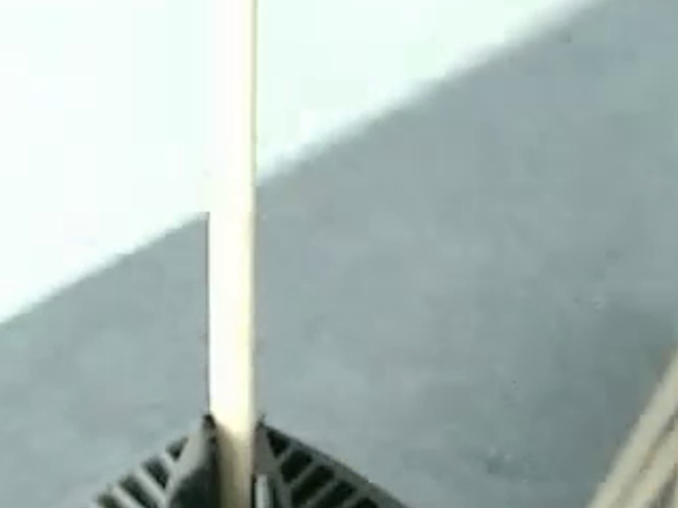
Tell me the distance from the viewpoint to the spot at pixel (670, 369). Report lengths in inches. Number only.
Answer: 16.3
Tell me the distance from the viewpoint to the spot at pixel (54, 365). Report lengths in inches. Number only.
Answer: 19.5
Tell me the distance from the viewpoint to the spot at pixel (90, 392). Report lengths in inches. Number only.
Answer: 18.9
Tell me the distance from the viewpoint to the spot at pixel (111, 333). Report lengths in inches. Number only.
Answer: 19.6
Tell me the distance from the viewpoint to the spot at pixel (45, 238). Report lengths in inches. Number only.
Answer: 19.6
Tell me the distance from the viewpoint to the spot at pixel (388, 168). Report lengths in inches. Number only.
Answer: 20.5
